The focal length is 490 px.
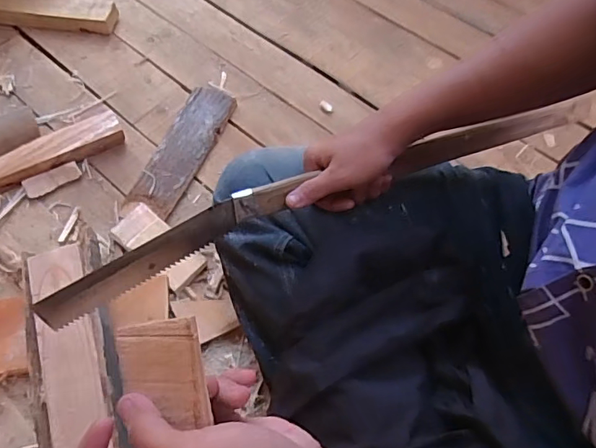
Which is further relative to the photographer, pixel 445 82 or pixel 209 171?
pixel 209 171

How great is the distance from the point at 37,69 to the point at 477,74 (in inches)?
29.75

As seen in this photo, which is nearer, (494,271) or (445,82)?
(445,82)

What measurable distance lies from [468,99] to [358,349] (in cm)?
23.4

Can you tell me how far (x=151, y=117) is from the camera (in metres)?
0.80

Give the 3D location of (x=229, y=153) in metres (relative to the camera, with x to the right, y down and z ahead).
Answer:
(-0.106, -0.109, 0.760)

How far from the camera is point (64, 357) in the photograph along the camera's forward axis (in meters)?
0.53

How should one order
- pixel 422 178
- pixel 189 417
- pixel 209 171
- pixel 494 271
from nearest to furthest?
pixel 189 417, pixel 494 271, pixel 422 178, pixel 209 171

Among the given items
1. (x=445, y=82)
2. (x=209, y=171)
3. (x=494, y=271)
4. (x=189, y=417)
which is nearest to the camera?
(x=189, y=417)

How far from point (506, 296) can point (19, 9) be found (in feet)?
3.07

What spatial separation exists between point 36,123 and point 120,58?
0.622 feet

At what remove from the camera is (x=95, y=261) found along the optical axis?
1.911 feet

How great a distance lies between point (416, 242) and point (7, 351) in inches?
19.18

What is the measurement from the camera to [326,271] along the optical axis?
438 millimetres

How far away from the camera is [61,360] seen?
525 millimetres

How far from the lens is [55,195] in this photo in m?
0.71

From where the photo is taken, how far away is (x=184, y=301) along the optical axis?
626 millimetres

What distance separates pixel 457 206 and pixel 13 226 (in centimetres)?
59.6

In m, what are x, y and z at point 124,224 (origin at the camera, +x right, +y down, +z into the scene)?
(-0.236, 0.000, 0.668)

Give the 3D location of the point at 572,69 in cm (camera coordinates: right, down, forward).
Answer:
(22.8, -12.8, 40.9)

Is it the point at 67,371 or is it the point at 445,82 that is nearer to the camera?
the point at 445,82

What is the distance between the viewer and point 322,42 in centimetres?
87.8

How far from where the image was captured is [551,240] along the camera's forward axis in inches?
14.25
